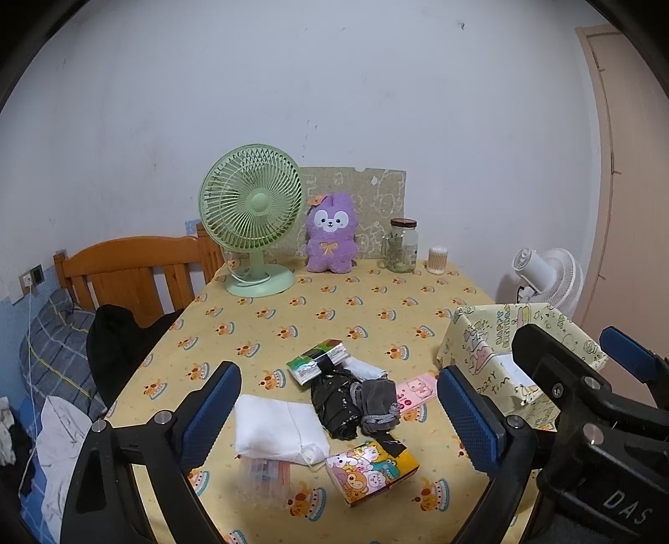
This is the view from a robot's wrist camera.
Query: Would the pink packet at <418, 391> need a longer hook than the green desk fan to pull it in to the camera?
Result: no
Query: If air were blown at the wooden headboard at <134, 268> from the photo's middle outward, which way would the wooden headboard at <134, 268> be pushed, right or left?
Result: left
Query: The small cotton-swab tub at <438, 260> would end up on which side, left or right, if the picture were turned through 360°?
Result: right
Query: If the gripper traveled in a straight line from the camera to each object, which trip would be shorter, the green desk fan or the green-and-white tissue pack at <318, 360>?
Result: the green-and-white tissue pack
